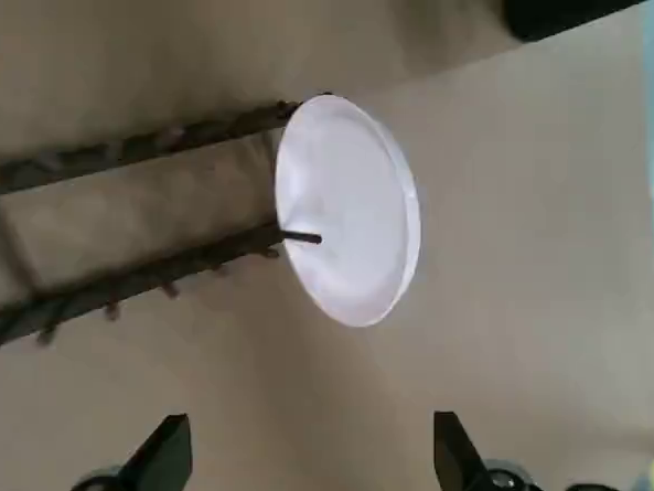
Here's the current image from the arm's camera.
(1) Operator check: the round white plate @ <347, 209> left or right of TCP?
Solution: right
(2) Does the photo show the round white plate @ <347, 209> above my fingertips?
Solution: yes
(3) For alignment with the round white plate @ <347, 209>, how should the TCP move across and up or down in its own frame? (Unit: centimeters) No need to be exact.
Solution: 1 to the right; 8 up
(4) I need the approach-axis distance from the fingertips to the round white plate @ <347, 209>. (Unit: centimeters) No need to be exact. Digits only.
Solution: 20
